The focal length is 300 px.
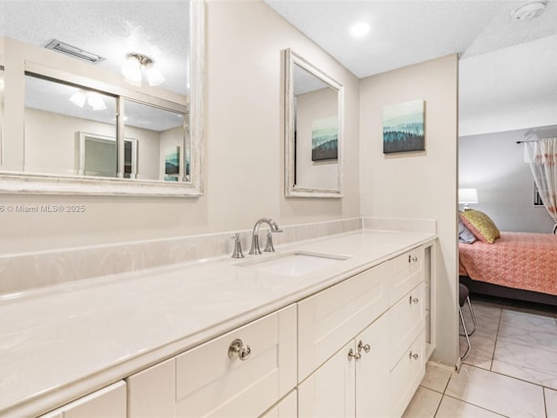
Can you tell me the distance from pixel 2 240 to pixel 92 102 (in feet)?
1.53

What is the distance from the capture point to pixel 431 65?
86.0 inches

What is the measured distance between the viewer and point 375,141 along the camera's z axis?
2416 mm

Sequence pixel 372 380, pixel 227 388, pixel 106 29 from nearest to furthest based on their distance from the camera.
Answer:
pixel 227 388 → pixel 106 29 → pixel 372 380

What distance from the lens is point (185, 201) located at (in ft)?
3.90

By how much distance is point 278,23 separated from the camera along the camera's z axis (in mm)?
1641

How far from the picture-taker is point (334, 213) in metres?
2.14

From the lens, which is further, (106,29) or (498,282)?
(498,282)

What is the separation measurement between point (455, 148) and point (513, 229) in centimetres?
424

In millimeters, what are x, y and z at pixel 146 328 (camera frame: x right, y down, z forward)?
(-247, 223, 565)

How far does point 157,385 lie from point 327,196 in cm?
164

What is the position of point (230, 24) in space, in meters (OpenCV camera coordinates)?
(-0.21, -0.83, 1.36)

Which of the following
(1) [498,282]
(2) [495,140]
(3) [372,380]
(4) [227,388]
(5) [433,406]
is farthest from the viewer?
(2) [495,140]

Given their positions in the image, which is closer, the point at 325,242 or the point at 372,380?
the point at 372,380

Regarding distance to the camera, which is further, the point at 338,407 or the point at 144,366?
the point at 338,407

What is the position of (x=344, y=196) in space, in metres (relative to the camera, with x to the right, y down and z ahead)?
(0.49, -0.09, 2.25)

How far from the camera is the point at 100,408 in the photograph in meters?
0.43

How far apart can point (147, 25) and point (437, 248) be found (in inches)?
84.2

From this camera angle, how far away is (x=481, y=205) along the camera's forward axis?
5.55m

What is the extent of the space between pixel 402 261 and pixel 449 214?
2.84 feet

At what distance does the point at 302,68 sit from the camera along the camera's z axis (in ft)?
5.93

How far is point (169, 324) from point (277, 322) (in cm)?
27

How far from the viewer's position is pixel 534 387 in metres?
1.87
